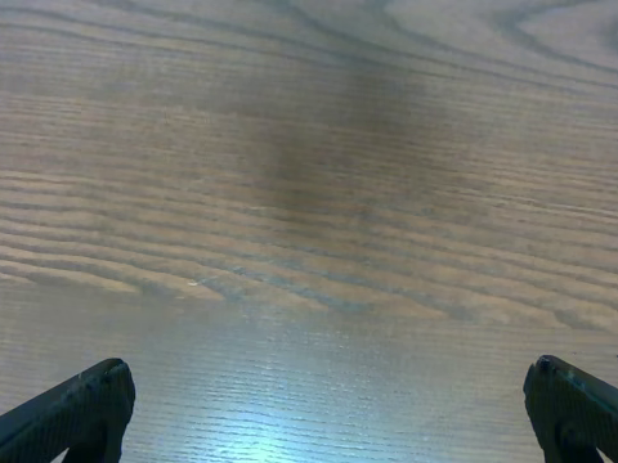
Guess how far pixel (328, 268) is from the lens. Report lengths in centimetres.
30.5 cm
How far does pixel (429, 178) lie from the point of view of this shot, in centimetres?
31.8 cm
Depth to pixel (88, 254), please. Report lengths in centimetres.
30.9 cm
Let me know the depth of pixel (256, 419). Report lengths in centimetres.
28.6 cm
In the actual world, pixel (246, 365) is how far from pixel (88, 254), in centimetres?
14.0 cm
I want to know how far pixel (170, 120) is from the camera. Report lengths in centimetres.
32.8 cm
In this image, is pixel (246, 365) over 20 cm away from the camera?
Yes
